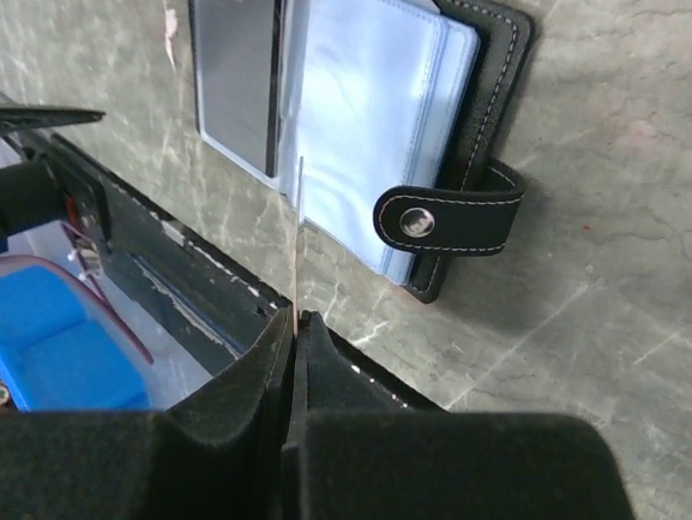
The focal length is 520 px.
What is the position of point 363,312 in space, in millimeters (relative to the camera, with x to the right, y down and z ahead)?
(8, 24, 237)

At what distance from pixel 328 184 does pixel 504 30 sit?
3.40 inches

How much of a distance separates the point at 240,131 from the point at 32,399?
18.62 inches

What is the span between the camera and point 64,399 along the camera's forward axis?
21.67 inches

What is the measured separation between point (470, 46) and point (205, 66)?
13.6 centimetres

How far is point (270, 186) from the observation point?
0.235 metres

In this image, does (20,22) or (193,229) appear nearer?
(193,229)

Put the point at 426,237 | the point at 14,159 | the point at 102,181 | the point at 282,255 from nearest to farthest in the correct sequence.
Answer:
the point at 426,237 < the point at 282,255 < the point at 102,181 < the point at 14,159

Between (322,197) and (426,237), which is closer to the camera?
(426,237)

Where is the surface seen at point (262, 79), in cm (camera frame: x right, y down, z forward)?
(-3.4, -7.3, 20.7)

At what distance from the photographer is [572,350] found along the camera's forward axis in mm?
167

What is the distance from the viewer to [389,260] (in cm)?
19.3

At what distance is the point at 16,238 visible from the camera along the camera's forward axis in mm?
665

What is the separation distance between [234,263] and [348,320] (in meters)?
0.099

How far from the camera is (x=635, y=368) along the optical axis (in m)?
0.154

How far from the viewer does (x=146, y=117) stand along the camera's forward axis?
0.321 m

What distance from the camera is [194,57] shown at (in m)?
0.238

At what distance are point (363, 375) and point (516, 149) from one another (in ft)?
0.466

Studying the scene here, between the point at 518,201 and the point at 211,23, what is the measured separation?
0.491 ft

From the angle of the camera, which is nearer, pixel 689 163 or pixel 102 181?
pixel 689 163

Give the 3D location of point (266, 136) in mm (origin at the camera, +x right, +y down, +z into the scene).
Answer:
(-34, -53, 220)

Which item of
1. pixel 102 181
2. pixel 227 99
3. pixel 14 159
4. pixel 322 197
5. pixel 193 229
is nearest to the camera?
pixel 322 197

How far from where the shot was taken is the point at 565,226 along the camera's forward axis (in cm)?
15.2
